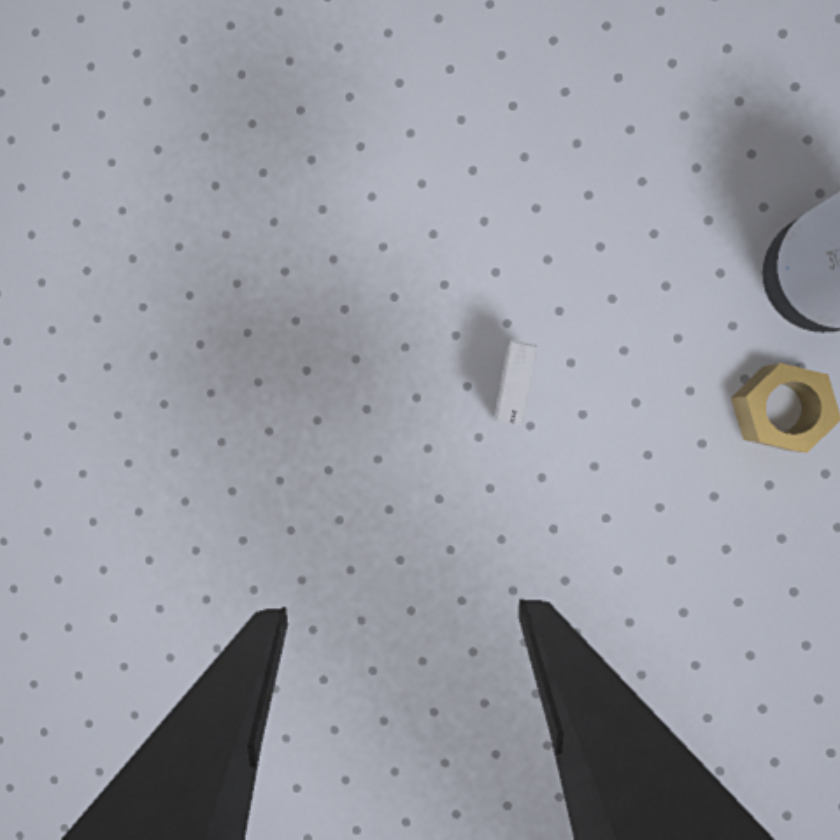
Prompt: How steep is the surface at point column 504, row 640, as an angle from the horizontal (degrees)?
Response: 0 degrees

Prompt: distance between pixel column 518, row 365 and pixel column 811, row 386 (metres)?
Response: 0.12m

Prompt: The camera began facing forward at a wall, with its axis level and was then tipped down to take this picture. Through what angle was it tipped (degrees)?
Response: 84 degrees

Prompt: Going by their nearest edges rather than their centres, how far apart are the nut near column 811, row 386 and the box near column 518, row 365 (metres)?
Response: 0.09m

